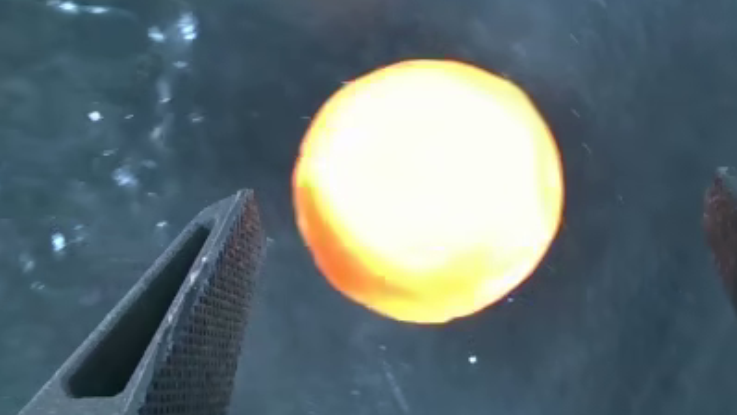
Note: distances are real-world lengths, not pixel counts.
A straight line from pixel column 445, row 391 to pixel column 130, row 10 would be 15.7 centimetres long.
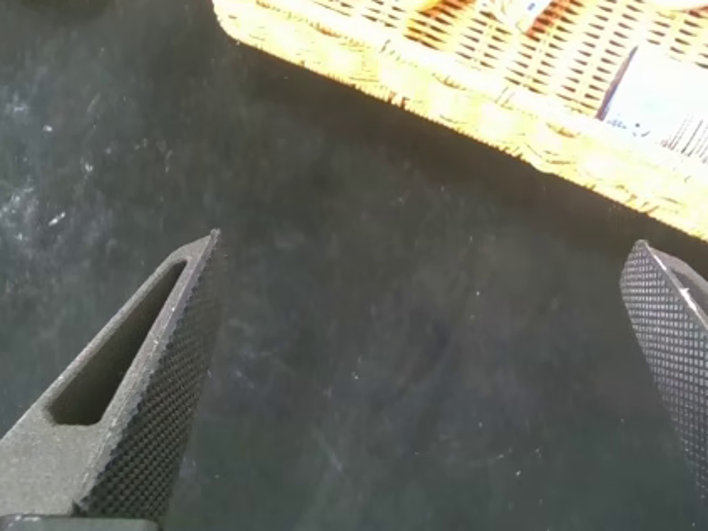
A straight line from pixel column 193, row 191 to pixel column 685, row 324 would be 27.5 centimetres long.
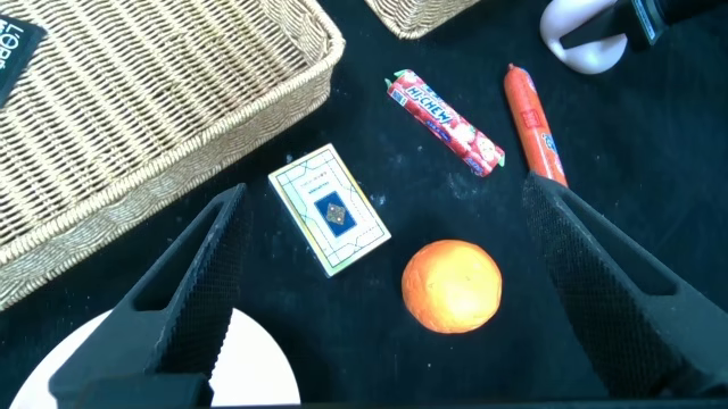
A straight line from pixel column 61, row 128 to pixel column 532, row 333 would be 42.1 centimetres long.
